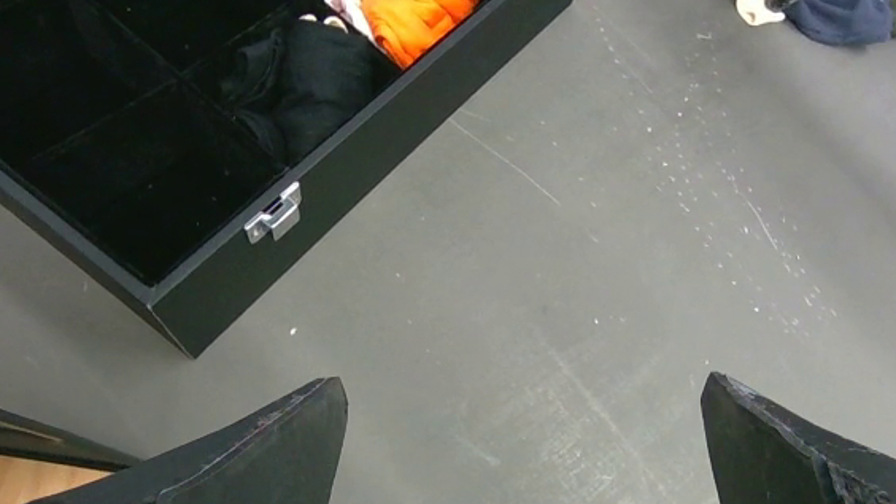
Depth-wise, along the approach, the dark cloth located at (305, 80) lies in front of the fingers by 20.2 cm.
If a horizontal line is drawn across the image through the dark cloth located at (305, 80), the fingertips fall below it.
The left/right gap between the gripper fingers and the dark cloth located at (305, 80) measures 10.7 cm to the left.
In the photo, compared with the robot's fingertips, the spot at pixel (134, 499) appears lower.
